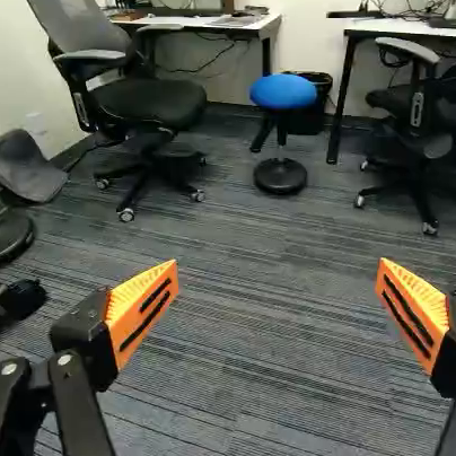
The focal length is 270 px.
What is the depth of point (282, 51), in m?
2.021
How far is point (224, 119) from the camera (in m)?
2.322
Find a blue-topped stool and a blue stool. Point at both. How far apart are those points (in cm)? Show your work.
Blue-topped stool: pixel (0, 245), depth ~ 113.4 cm
Blue stool: pixel (278, 93), depth ~ 119.0 cm
Difference in the image plane ~ 137.8 cm
Depth difference = 119.0 - 113.4 = 5.6 cm
Distance = sqrt(difference in the image plane**2 + depth difference**2) = sqrt(137.8**2 + 5.6**2) = 137.9 cm
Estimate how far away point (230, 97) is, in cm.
233.8
